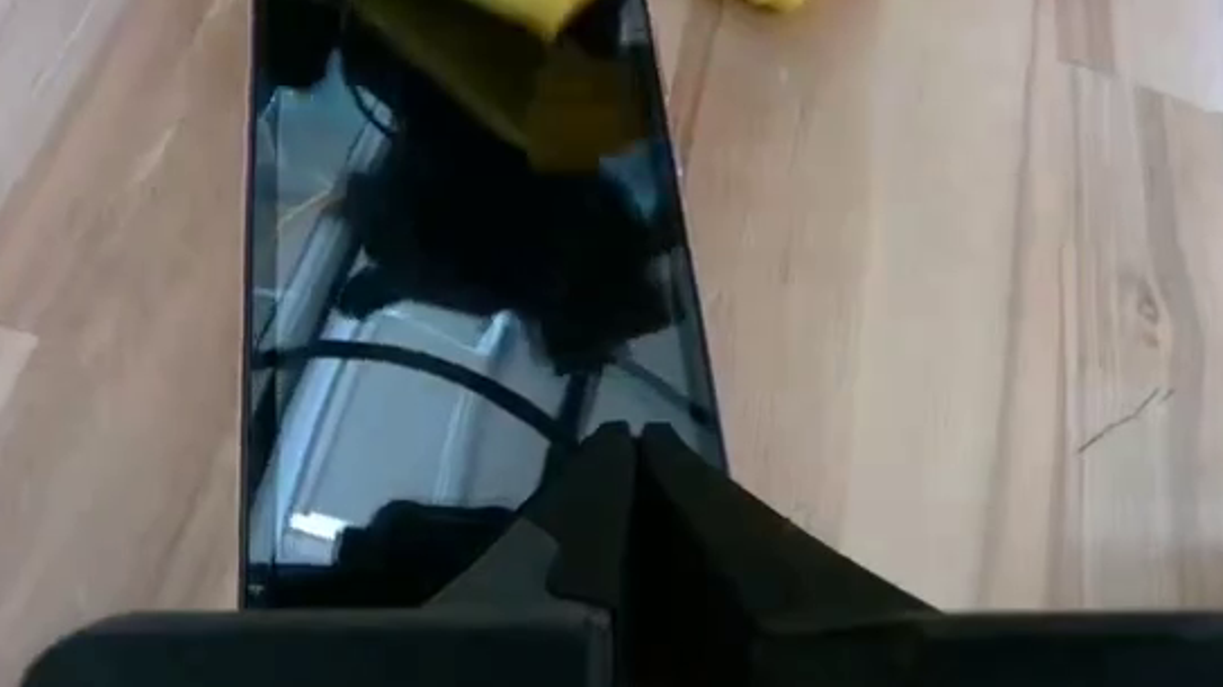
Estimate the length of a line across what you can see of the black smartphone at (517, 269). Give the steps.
True size ≈ 8.4 cm
Opposite edges: (248, 265), (692, 273)
Size in the image = √((692 − 248)² + (273 − 265)²) = 444 px
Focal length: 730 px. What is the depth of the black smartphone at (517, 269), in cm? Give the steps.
Distance = focal length × true size ÷ size in the image = 730 × 8.4 ÷ 444 = 13.8 cm
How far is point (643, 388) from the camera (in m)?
0.136
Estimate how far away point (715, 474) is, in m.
0.087
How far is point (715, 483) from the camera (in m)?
0.084
